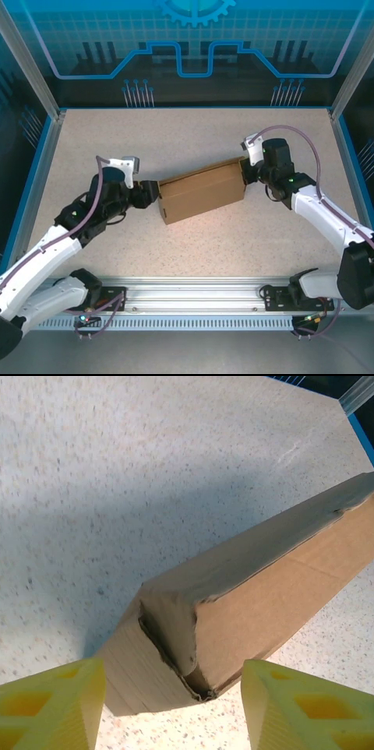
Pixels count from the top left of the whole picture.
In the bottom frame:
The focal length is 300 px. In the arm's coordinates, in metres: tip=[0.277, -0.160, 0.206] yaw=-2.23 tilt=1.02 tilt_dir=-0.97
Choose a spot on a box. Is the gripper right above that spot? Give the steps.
Box: at (262, 602)
Spot straight below the gripper: (70, 698)
Offset right in the picture ≈ 0.059 m
Offset up in the picture ≈ 0.040 m
Picture right, in the arm's axes = (cos(yaw), sin(yaw)) = (cos(-2.23), sin(-2.23)) = (-0.612, -0.790)
Picture up, in the arm's axes = (-sin(yaw), cos(yaw)) = (0.790, -0.612)
Move = offset right · picture right + offset up · picture up = 0.059 · (-0.612, -0.790) + 0.040 · (0.790, -0.612) = (-0.005, -0.071) m
New position = tip + move = (0.277, -0.160) + (-0.005, -0.071) = (0.272, -0.231) m
Distance to move = √((-0.005)² + (-0.071)²) = 0.071 m
Lined up (within 0.02 m)? 0.071 ≥ 0.02, so no
